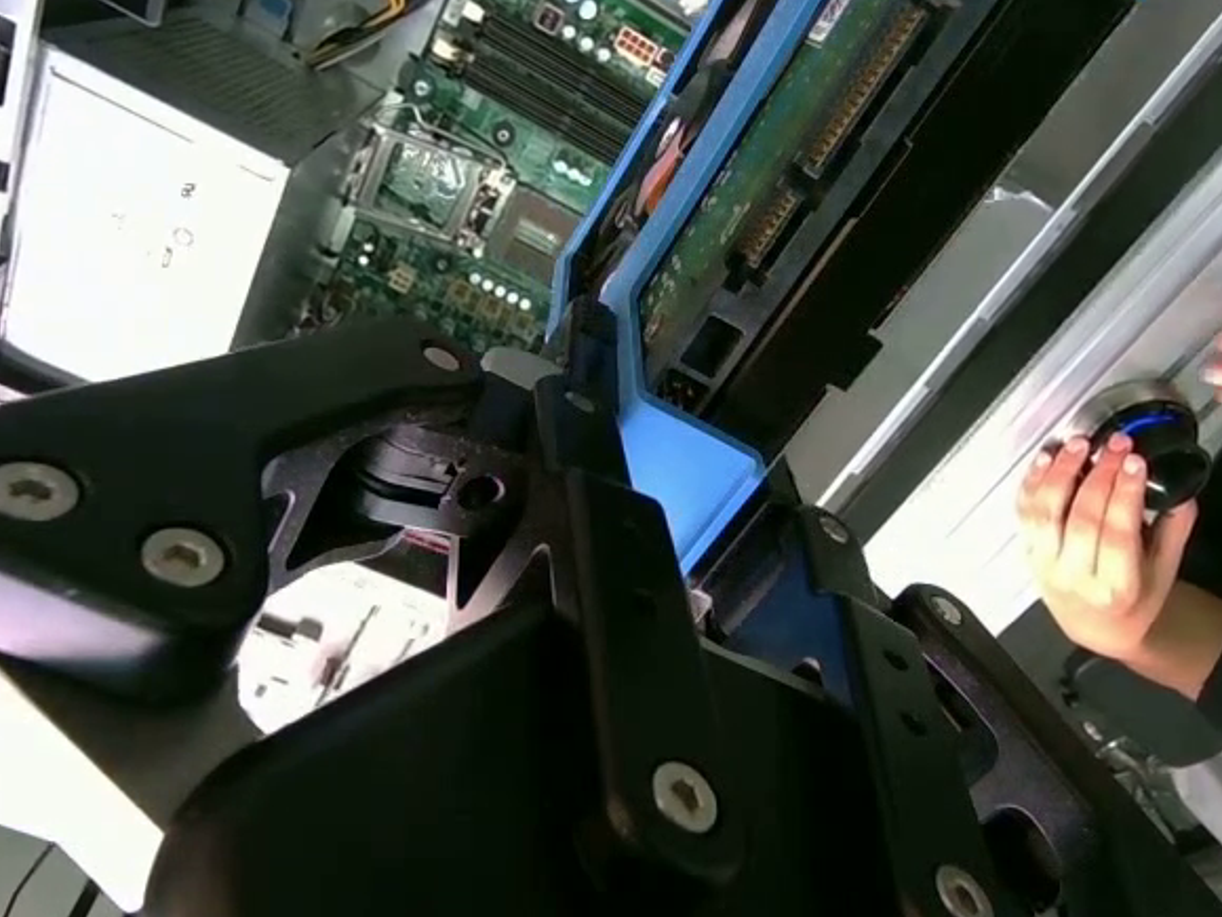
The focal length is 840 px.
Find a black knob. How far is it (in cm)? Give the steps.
Position in the image: (1147, 412)
Edges: (1107, 391), (1200, 491)
Span in pixels = √((1200 - 1107)² + (491 - 391)²) = 137 px
True span ≈ 7.6 cm
Distance from the camera = focal length · true span / span in pixels = 840 · 7.6 / 137 = 46.6 cm
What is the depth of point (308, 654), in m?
0.59
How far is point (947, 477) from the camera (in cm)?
53.6
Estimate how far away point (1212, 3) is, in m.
0.28
